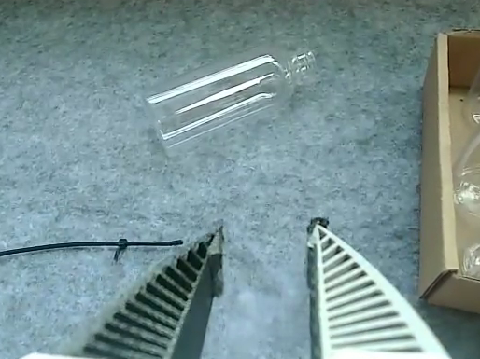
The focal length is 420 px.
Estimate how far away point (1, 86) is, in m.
0.32
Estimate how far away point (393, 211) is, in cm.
23.2
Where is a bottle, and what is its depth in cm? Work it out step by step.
Location: (190, 105)
Opposite edges: (155, 123), (312, 53)
Apparent size = √((312 − 155)² + (123 − 53)²) = 172 px
Physical size ≈ 12.3 cm
Distance = focal length × physical size ÷ apparent size = 420 × 12.3 ÷ 172 = 30.0 cm
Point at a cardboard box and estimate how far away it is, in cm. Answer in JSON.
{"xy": [460, 49], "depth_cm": 25.1}
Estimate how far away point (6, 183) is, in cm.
26.9
